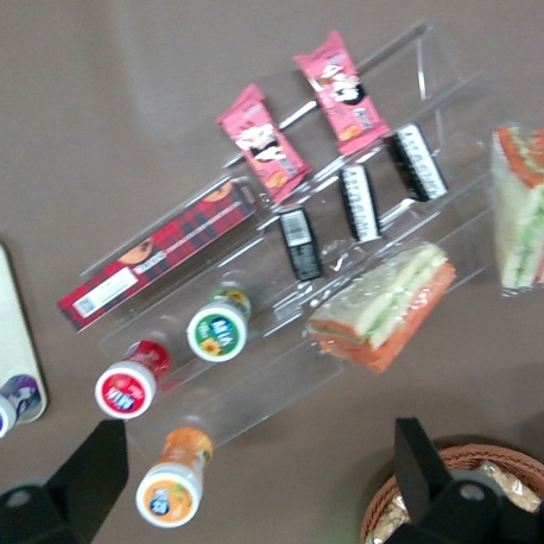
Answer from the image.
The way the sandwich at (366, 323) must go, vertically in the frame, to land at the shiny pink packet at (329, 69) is up.
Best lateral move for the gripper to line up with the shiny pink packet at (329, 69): right.
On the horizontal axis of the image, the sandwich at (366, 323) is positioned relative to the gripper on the right.
